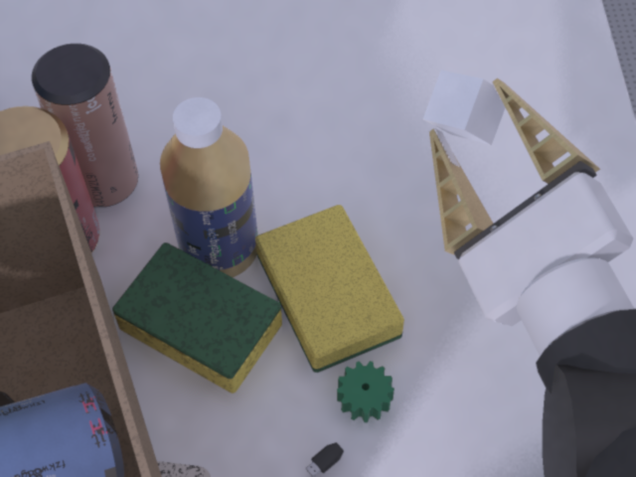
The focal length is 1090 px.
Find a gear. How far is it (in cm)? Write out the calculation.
Position in the image: (365, 392)
Opposite edges: (337, 392), (394, 392)
Span in the image = 394 - 337 = 57 px
Real span ≈ 3.8 cm
Depth = focal length · real span / span in the image = 1090 · 3.8 / 57 = 72.7 cm
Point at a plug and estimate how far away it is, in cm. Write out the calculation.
Position in the image: (325, 459)
Opposite edges: (309, 472), (340, 447)
Span in the image = √((340 - 309)² + (472 - 447)²) = 40 px
Real span ≈ 2.6 cm
Depth = focal length · real span / span in the image = 1090 · 2.6 / 40 = 70.8 cm
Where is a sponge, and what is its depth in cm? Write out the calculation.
Position in the image: (329, 288)
Opposite edges: (298, 220), (362, 353)
Span in the image = √((362 - 298)² + (353 - 220)²) = 148 px
Real span ≈ 10.9 cm
Depth = focal length · real span / span in the image = 1090 · 10.9 / 148 = 80.3 cm
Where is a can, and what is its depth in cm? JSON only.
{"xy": [88, 118], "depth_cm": 74.0}
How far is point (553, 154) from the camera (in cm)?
68.4
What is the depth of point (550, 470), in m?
0.623
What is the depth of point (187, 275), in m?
0.768
